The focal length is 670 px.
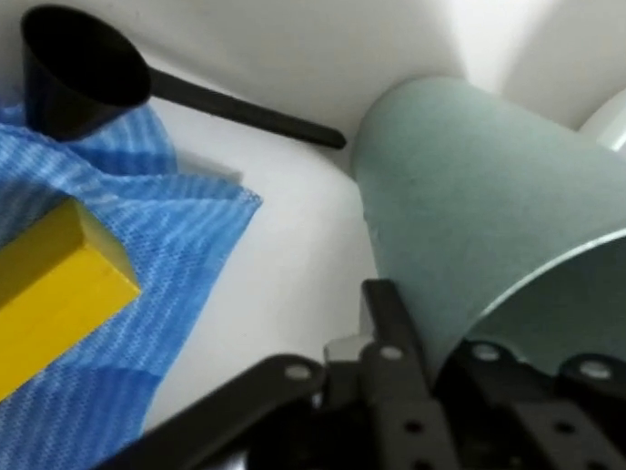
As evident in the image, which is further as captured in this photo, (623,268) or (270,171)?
(270,171)

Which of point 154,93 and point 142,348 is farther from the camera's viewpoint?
point 142,348

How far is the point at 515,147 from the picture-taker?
16.9 centimetres

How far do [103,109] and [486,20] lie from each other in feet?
0.474

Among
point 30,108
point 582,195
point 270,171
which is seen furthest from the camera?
point 270,171

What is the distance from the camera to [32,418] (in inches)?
9.36

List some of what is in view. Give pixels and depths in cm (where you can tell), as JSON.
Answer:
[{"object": "blue cup", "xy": [466, 181], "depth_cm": 16.6}, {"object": "black scoop", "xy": [75, 88]}, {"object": "yellow block", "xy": [2, 326], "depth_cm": 18.7}]

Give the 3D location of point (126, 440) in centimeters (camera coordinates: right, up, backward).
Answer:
(-7.1, -7.8, -25.0)

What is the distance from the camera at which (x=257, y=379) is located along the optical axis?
0.383ft

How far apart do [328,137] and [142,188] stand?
70mm

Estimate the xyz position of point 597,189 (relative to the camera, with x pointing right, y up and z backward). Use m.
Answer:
(0.058, 0.009, -0.141)

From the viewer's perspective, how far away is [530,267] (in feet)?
0.425

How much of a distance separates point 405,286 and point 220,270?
0.335 feet

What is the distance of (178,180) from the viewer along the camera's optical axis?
0.216 meters

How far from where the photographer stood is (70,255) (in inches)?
7.31

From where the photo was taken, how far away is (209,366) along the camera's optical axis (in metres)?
0.279

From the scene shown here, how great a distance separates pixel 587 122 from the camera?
283 mm

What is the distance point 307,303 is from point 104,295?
0.105 m
